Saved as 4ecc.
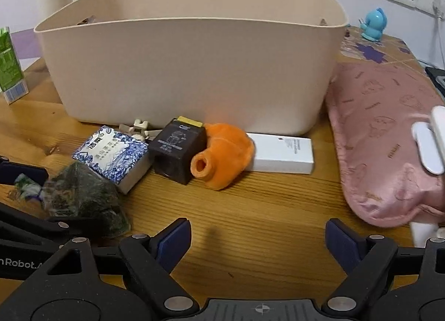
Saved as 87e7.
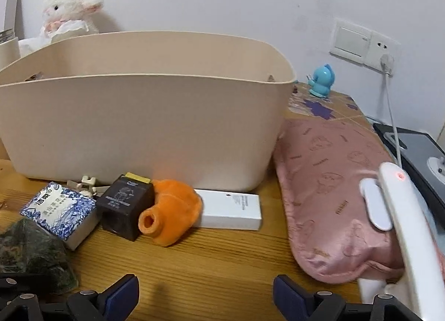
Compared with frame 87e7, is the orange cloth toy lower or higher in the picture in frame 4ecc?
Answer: higher
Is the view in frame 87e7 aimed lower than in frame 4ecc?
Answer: no
